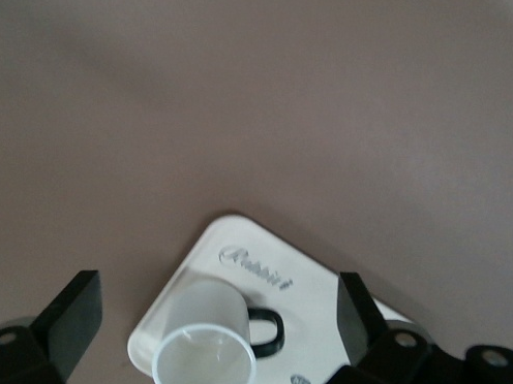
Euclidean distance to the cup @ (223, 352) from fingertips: 34 centimetres
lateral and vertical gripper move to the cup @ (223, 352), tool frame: left: 1 centimetre, down: 20 centimetres
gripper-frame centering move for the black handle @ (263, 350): right: 3 centimetres, down: 20 centimetres
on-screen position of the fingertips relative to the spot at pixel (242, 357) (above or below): above
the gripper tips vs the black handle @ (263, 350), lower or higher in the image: higher
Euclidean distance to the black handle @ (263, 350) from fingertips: 33 centimetres
